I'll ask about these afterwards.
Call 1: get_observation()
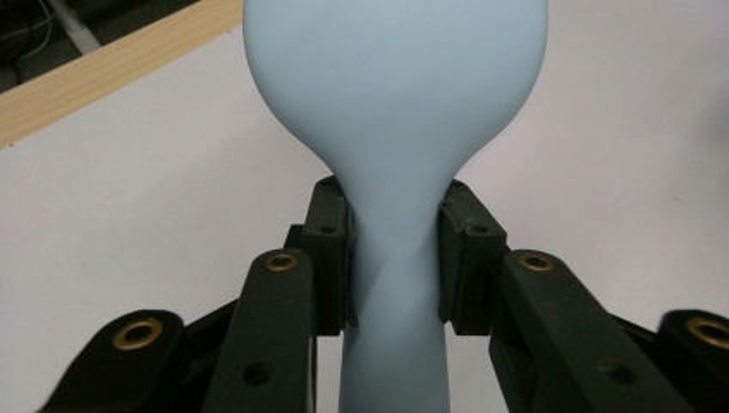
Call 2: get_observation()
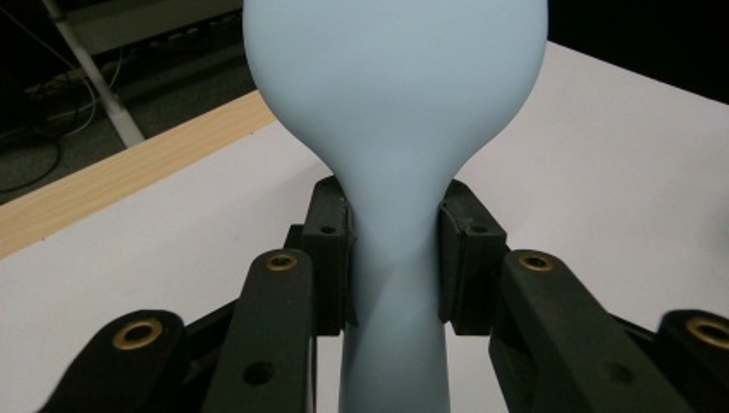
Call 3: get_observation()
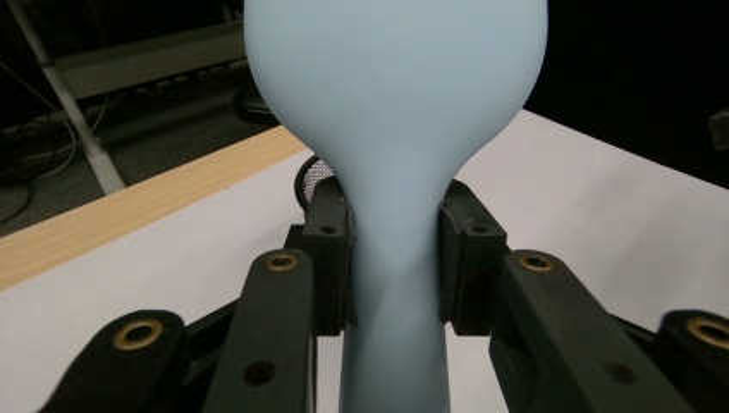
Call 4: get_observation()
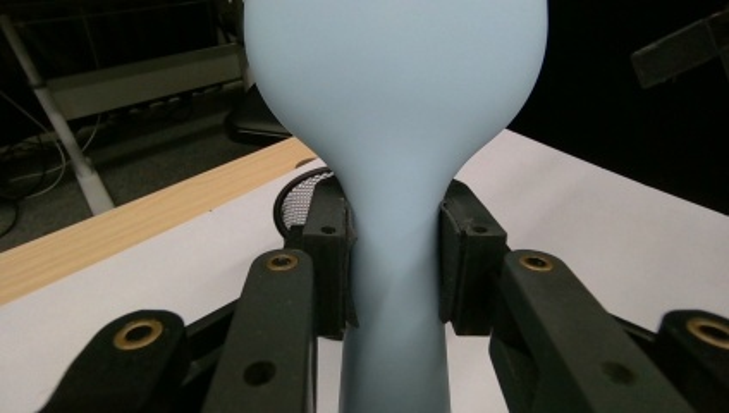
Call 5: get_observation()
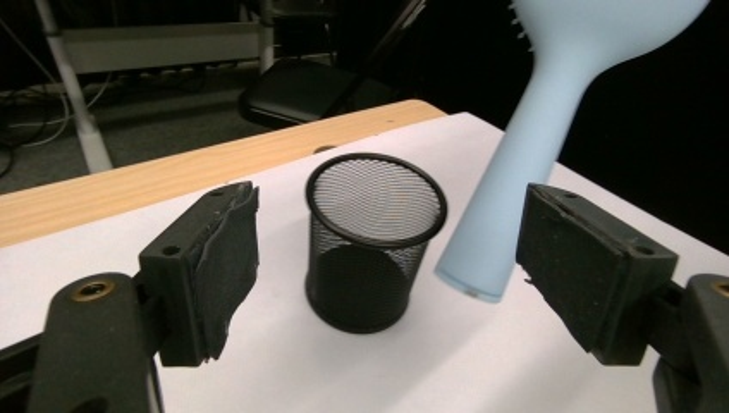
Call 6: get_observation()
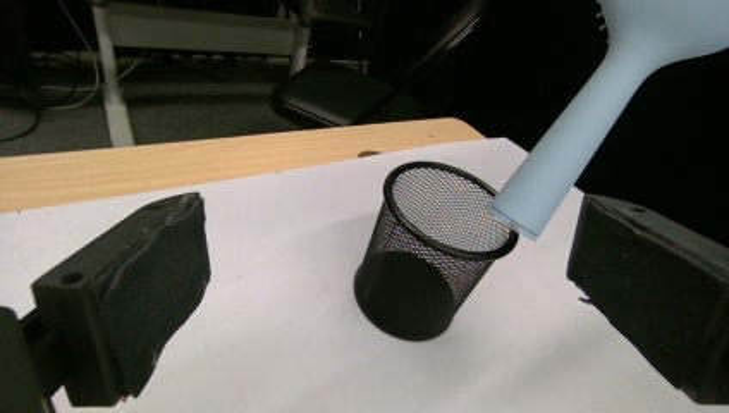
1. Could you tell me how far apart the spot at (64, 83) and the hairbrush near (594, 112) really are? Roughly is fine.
192 centimeters
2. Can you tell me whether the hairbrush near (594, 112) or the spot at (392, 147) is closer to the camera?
the hairbrush near (594, 112)
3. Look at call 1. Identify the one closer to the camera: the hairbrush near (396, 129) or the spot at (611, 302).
the hairbrush near (396, 129)
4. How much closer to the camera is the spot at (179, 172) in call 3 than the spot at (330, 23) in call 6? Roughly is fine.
138 centimeters
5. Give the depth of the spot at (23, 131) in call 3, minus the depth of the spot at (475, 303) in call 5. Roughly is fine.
124 centimeters
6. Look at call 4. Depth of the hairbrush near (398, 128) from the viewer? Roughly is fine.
9 centimeters
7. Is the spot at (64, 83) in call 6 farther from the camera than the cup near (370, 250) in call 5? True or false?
true
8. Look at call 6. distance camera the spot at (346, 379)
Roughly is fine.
24 centimeters
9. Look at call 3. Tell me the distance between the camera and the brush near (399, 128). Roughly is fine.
9 centimeters
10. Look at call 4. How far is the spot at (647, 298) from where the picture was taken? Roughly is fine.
32 centimeters
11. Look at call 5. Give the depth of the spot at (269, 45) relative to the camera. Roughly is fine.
164 centimeters
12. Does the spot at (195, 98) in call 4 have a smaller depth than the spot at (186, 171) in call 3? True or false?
false
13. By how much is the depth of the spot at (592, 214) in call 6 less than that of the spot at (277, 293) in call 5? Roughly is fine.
20 centimeters
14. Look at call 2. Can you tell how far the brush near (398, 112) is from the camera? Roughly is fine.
8 centimeters
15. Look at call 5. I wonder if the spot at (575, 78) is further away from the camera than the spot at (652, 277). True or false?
true
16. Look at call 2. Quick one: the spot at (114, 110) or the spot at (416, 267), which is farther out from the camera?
the spot at (114, 110)
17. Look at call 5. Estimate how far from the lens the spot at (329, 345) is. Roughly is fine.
26 centimeters
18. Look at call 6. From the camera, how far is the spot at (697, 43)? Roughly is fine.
16 centimeters
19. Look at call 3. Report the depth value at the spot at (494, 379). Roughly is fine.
25 centimeters
